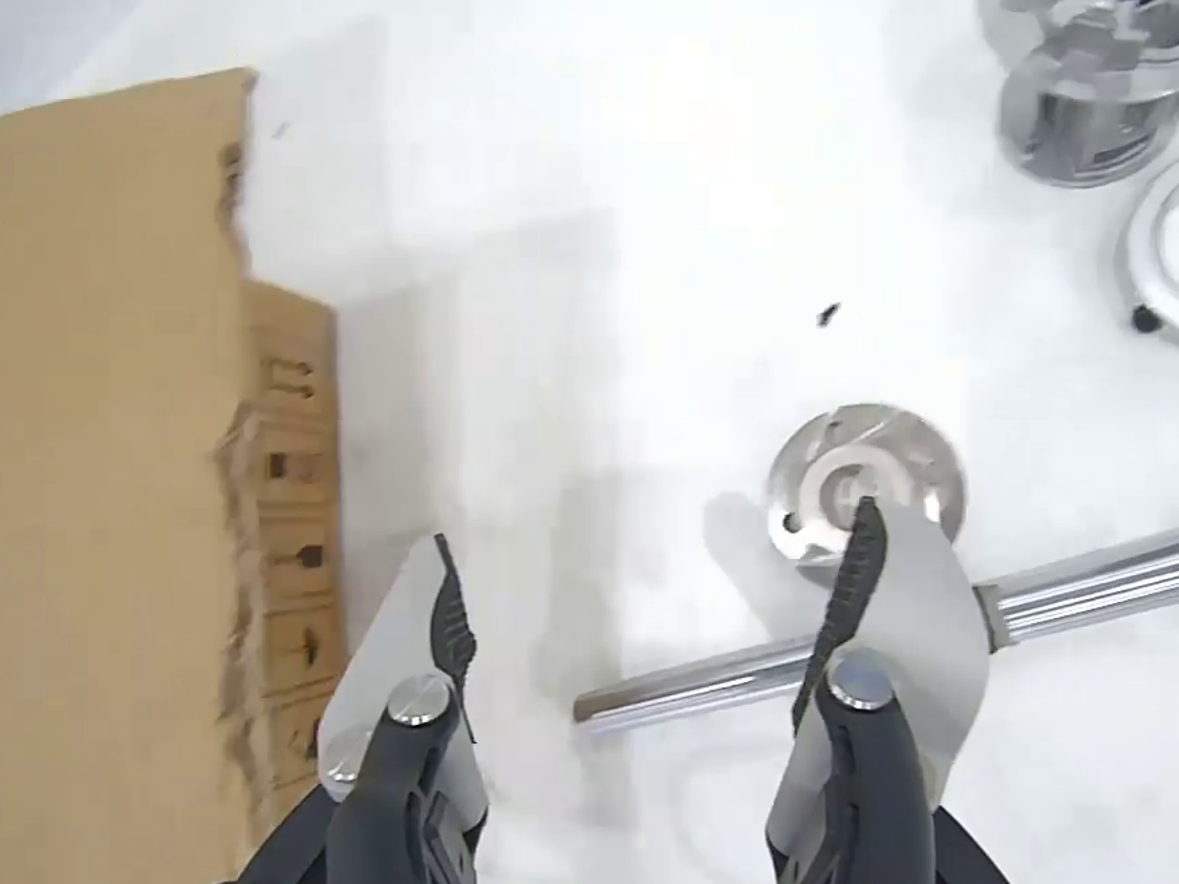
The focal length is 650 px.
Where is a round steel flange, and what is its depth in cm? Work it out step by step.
Pixel: (851, 452)
Edges: (767, 516), (953, 454)
Size in pixels = sqrt((953 - 767)**2 + (516 - 454)**2) = 196 px
Physical size ~ 5.9 cm
Distance from the camera = focal length * physical size / size in pixels = 650 * 5.9 / 196 = 19.6 cm
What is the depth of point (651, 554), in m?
0.23
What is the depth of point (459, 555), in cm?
26.6
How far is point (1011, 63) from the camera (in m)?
0.13
